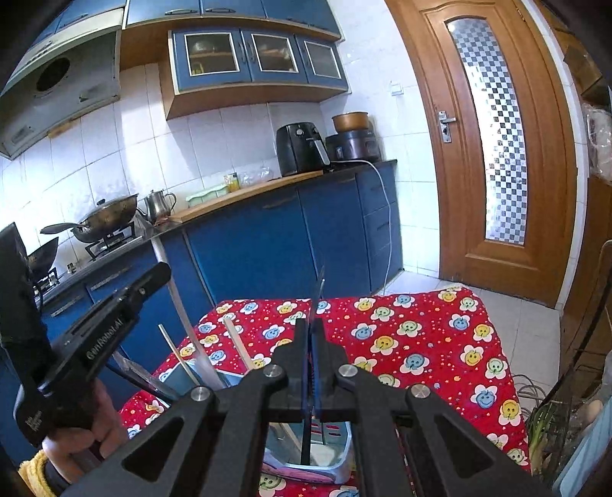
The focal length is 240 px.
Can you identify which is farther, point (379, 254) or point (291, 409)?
point (379, 254)

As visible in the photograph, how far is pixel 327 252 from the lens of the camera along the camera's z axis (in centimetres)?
108.6

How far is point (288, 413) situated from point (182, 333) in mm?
790

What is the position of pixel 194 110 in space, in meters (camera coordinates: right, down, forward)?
(-0.590, -0.816, 0.927)

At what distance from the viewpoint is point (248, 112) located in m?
1.162

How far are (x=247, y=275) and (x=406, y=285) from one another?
1063mm

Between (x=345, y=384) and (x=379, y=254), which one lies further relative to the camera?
(x=379, y=254)

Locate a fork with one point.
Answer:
(306,441)

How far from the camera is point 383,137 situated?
1.265 meters

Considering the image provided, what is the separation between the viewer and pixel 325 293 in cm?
112.8

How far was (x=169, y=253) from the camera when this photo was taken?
64.0cm

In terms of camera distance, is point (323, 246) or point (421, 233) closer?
point (323, 246)

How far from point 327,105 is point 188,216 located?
1.393 m

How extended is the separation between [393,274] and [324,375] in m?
1.578

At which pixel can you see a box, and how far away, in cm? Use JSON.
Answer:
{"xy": [337, 465], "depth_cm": 13.1}

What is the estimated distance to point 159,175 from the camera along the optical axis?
952 millimetres

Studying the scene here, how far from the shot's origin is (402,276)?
1550 millimetres

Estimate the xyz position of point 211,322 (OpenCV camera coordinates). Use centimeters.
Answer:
(-20.9, 12.5, 47.8)

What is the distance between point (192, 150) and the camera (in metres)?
1.031

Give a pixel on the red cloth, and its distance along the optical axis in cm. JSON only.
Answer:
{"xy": [421, 344], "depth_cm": 30.1}
